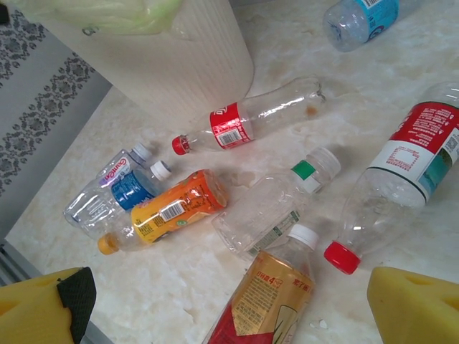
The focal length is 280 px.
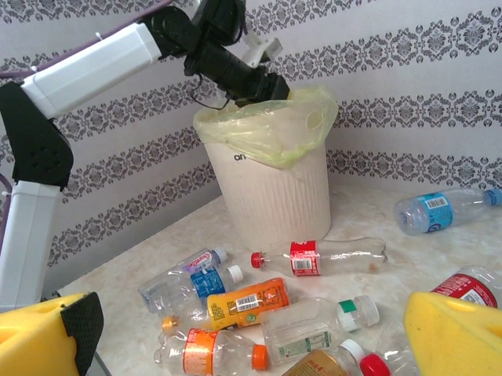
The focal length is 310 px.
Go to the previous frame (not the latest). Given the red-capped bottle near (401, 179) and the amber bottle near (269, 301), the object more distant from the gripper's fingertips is the red-capped bottle.
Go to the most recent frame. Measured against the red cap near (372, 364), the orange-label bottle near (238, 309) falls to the left in the image.
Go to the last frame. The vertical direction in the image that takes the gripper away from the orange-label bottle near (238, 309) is up.
